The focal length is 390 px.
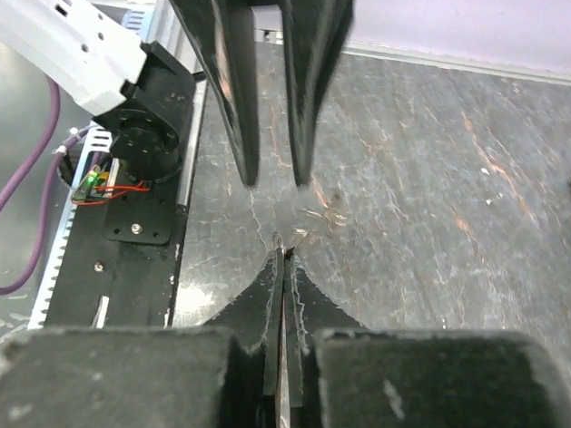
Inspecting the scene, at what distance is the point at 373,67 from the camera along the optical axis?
58.0 cm

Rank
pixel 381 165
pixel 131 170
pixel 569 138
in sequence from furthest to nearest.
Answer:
pixel 569 138, pixel 381 165, pixel 131 170

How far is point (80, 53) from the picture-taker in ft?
0.940

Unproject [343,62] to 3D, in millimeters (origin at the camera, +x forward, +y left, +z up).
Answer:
(576, -86, 224)

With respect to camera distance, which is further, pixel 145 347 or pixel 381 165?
pixel 381 165

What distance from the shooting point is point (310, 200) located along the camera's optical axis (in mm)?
471

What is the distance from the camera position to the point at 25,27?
269mm

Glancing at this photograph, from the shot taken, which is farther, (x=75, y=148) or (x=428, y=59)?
(x=428, y=59)

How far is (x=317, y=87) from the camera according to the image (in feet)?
0.441

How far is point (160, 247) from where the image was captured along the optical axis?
0.418 metres

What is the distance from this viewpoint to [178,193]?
0.442m

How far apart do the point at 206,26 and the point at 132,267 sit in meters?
0.332

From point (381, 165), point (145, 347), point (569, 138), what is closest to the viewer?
point (145, 347)

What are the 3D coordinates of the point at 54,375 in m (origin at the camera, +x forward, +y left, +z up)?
(0.031, 0.018, -0.013)

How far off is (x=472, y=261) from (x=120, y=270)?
1.306 ft

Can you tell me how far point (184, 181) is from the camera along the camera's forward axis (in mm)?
457

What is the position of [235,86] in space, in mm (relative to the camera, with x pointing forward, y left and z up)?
(133, 17, 43)

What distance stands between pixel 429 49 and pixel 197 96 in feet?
1.356

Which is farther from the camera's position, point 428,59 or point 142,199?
point 428,59

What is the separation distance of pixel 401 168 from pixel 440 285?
0.157 m

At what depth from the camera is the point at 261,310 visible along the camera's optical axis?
3.40 inches

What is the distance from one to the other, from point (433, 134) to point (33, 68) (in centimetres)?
53.0

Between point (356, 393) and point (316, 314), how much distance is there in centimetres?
5.5
